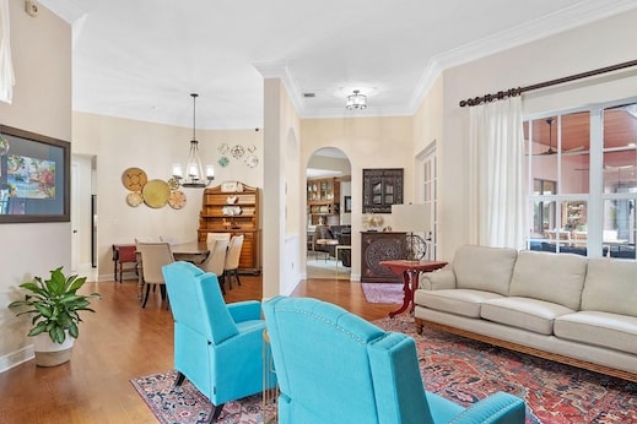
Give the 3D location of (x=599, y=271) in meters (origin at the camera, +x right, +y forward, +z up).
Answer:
(2.28, 3.38, -0.49)

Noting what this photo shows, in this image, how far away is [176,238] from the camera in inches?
297

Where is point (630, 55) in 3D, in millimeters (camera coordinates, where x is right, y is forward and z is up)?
(2631, 3582, 1322)

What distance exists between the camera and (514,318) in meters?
3.27

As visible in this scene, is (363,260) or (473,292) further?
(363,260)

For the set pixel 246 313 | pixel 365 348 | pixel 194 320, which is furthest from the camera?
pixel 246 313

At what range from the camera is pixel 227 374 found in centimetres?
227

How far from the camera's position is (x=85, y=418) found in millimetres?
2260

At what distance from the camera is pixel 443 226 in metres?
5.07

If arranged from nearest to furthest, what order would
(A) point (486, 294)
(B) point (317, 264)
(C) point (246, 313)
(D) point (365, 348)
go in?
1. (D) point (365, 348)
2. (C) point (246, 313)
3. (A) point (486, 294)
4. (B) point (317, 264)

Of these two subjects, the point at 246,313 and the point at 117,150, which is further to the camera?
the point at 117,150

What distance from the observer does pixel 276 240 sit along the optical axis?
200 inches

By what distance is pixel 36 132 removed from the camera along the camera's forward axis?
3200mm

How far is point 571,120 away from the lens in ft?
13.6

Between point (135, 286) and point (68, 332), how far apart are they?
11.6 feet

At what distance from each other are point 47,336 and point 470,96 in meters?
4.85

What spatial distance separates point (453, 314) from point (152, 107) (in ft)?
19.7

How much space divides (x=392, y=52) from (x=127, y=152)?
510 cm

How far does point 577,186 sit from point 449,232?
4.52 ft

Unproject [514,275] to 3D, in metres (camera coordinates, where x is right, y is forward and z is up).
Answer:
(1.84, 3.86, -0.60)

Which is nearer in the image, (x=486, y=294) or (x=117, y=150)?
(x=486, y=294)

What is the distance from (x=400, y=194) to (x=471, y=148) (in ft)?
8.56

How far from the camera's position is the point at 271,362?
93.9 inches
